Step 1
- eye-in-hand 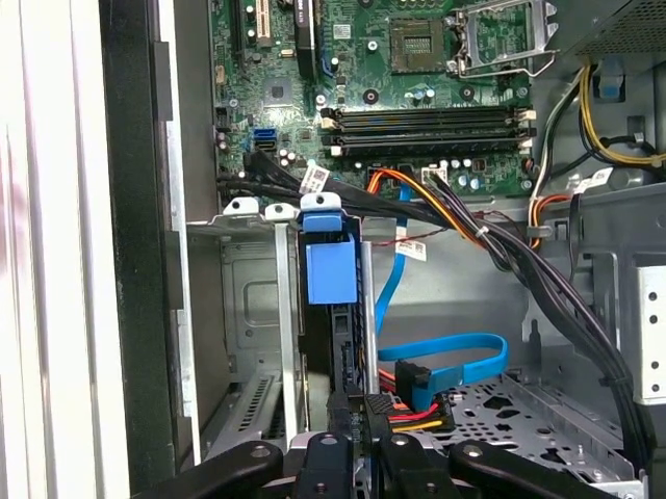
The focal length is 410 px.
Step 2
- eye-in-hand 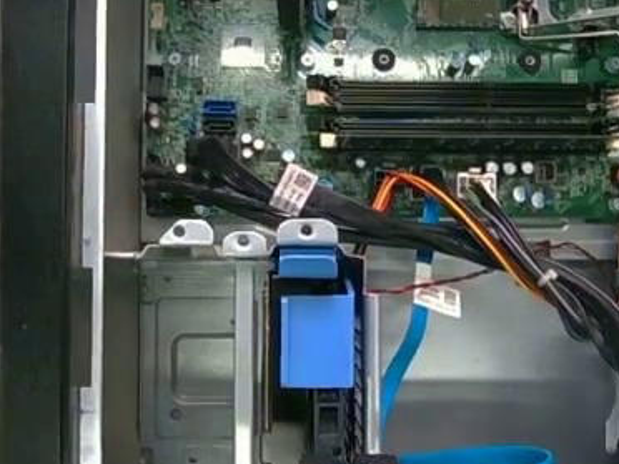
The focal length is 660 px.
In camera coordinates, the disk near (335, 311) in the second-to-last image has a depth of 18.8 cm.
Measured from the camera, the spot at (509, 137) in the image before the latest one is 31.5 cm away.
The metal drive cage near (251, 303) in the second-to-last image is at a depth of 33.6 cm.
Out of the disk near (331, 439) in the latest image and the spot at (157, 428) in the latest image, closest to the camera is the disk near (331, 439) in the latest image.
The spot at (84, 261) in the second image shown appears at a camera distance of 17.9 cm.
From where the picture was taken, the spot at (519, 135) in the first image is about 31.1 cm away.
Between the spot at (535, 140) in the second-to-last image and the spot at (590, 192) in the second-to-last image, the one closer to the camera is the spot at (590, 192) in the second-to-last image.
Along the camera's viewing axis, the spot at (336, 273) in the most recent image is 19.3 cm out.
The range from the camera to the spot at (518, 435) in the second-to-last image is 24.7 cm.
